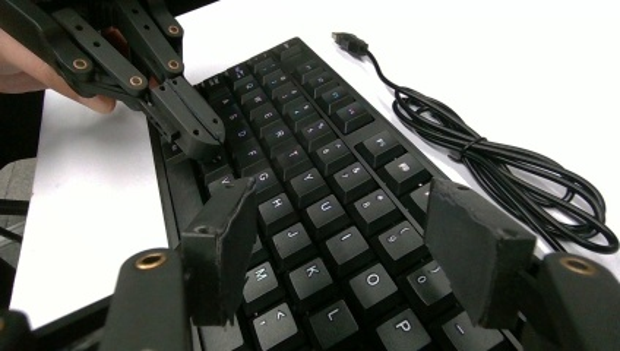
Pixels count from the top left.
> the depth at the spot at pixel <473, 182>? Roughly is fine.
6 in
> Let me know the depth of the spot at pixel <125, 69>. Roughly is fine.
6 in
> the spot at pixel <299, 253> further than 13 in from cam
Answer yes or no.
no
